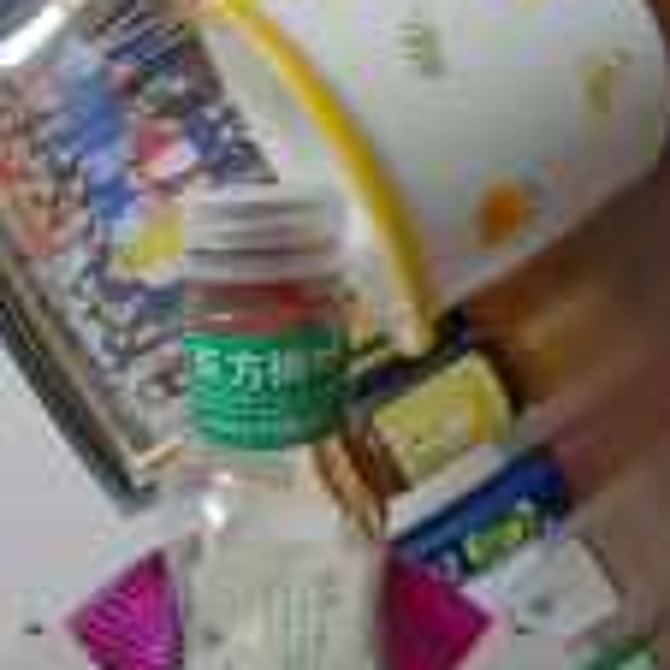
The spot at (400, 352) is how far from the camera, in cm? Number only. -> 40.0
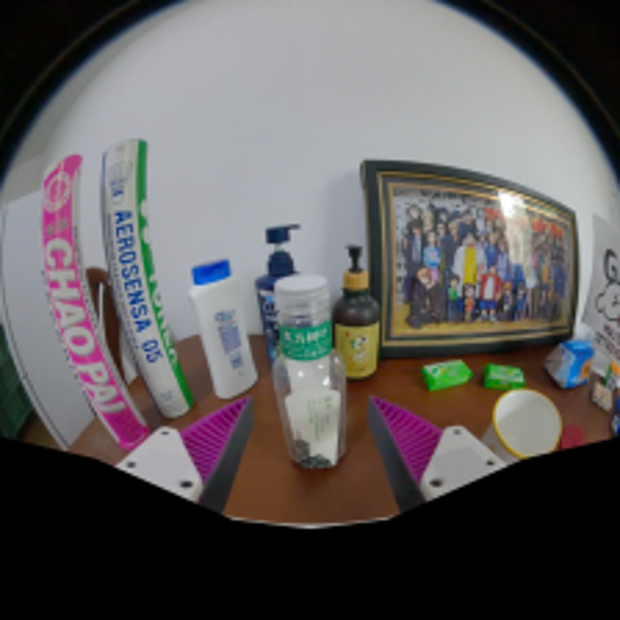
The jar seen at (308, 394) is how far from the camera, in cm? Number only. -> 17.6
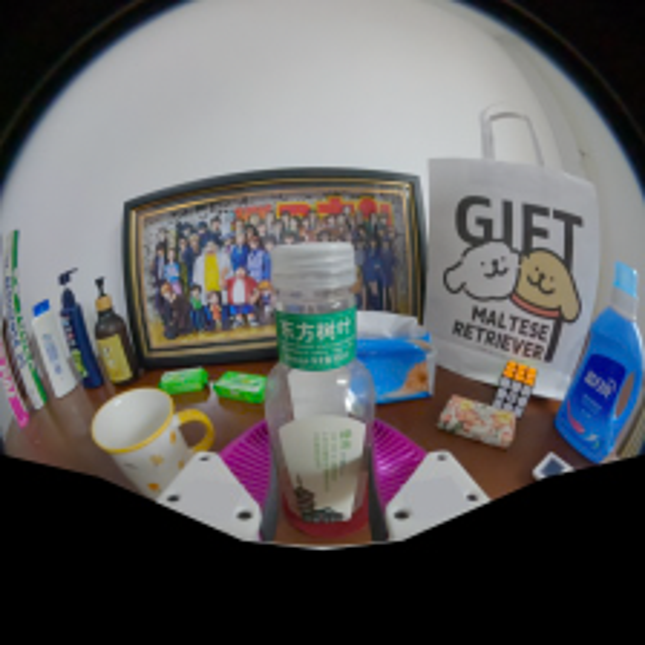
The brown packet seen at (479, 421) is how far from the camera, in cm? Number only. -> 23.7
